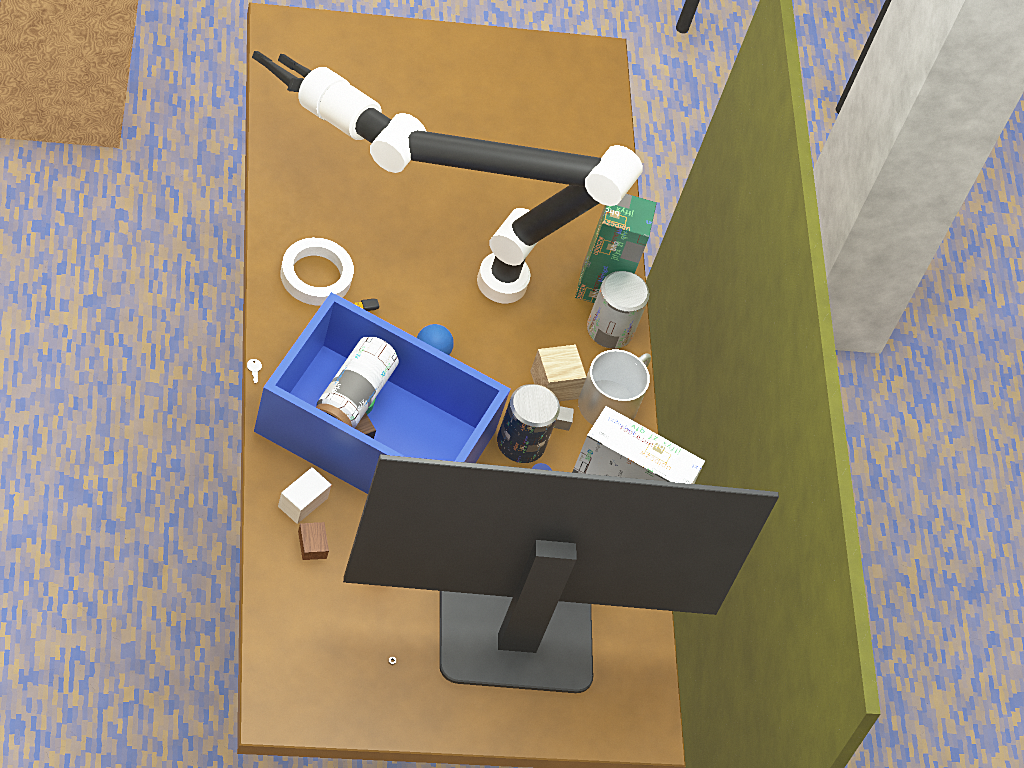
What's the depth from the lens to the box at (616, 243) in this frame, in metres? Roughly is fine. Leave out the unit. 4.2
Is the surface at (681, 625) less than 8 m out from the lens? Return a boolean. True
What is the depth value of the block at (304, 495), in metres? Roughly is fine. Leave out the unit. 4.0
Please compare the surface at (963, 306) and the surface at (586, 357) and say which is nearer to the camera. surface at (586, 357)
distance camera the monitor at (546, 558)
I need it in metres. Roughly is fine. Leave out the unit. 3.8
